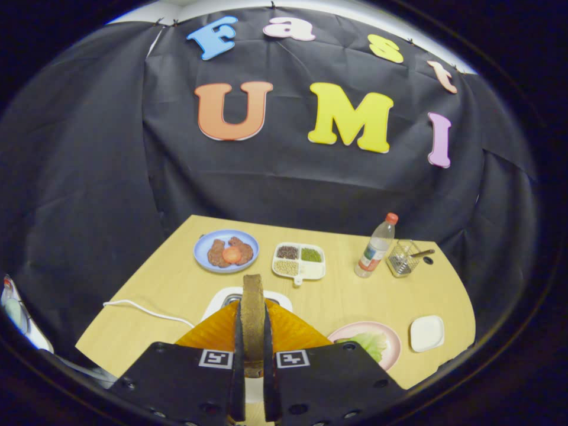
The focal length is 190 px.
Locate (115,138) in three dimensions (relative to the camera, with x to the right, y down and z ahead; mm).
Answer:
(-633, -347, 455)

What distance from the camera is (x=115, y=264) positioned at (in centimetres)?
54.1

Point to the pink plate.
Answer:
(391, 340)

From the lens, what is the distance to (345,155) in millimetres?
742

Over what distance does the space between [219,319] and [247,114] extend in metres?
0.79

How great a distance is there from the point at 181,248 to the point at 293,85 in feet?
2.74

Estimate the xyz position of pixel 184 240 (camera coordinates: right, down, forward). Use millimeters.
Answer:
(-356, 114, 613)

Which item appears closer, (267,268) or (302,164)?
(267,268)

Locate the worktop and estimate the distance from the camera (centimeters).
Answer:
(171, 278), 43.9 centimeters

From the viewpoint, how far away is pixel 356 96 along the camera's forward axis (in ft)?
1.98

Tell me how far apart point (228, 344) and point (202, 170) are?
804 mm

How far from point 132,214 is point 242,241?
1.720ft

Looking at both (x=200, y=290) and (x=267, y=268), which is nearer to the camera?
(x=200, y=290)

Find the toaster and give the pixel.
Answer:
[230, 294]

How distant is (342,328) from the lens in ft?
1.09

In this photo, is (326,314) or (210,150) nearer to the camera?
(326,314)

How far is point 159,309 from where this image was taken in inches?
13.06

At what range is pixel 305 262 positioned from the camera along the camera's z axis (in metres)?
0.56

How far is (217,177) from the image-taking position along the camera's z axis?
0.77 metres

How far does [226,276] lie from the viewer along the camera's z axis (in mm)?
494
